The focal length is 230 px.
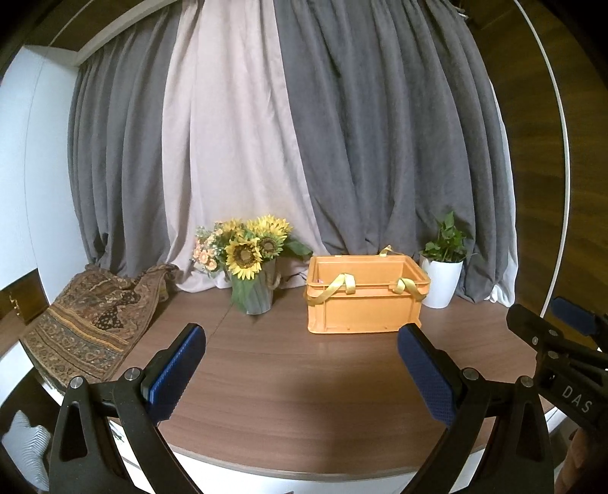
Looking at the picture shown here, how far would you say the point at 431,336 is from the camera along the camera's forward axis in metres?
0.498

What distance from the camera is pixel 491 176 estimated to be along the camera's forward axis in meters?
0.468

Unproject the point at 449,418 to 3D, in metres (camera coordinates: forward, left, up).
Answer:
(0.052, -0.049, -0.053)

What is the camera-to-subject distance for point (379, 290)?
499 millimetres

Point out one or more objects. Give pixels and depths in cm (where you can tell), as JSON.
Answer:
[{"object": "round brown table", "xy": [289, 380], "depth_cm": 42.1}, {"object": "orange plastic crate", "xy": [365, 300], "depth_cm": 51.6}, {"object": "patterned brown cloth", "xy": [91, 319]}, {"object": "white potted plant", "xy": [443, 274], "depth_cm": 56.1}]

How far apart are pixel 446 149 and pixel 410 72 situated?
0.295m

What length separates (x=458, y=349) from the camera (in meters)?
0.431

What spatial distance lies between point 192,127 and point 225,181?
226 millimetres

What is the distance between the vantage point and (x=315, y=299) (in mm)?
515

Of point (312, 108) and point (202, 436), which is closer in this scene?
point (202, 436)

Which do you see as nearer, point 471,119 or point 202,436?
point 202,436

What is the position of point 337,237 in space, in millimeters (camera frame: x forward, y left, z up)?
(786, -122, 72)

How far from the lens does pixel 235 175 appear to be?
65.8cm

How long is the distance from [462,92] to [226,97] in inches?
28.59

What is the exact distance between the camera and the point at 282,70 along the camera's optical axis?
584 mm

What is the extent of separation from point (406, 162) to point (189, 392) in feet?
2.566

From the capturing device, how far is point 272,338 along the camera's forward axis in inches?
21.71

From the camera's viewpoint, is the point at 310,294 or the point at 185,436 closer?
the point at 185,436
